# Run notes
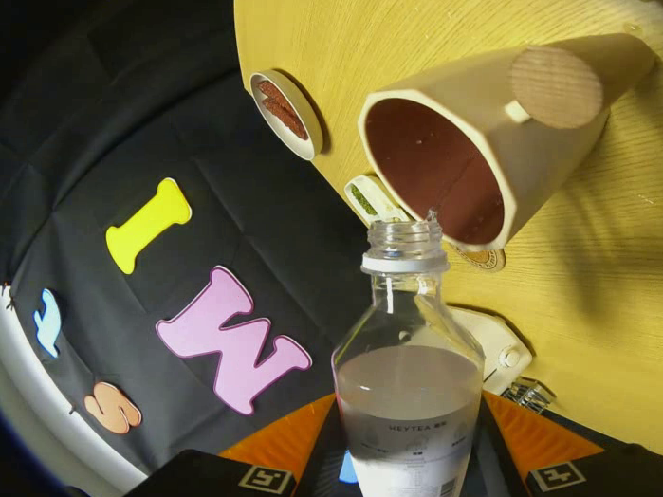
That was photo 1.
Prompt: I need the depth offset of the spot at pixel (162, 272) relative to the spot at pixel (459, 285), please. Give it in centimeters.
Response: 23.8 centimeters

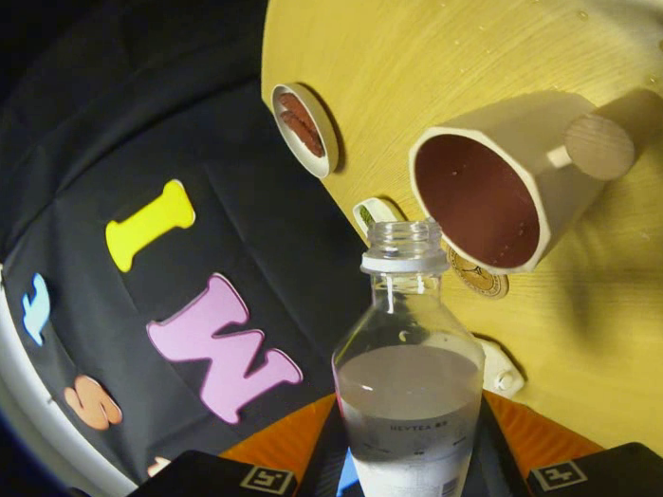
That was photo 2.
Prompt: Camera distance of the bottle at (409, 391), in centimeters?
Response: 9.1 centimeters

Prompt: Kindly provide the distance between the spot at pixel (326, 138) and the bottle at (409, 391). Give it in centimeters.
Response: 43.6 centimeters

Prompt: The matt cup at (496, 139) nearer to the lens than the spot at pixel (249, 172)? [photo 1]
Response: yes

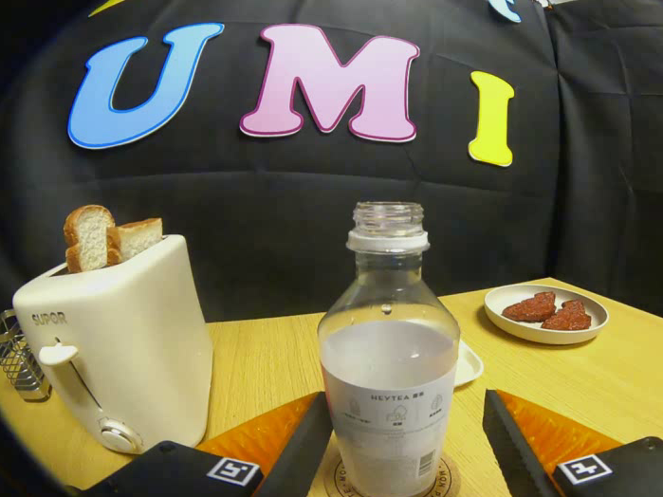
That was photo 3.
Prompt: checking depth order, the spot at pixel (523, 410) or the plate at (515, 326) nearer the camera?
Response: the spot at pixel (523, 410)

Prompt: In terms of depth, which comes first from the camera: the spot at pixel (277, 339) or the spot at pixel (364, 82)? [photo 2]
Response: the spot at pixel (364, 82)

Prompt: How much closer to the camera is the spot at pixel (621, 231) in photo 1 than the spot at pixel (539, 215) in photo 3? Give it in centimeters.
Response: 60.9 centimeters

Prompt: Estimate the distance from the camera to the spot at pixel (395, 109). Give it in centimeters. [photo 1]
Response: 13.7 centimeters

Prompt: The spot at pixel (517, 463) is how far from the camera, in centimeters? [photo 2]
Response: 6.2 centimeters

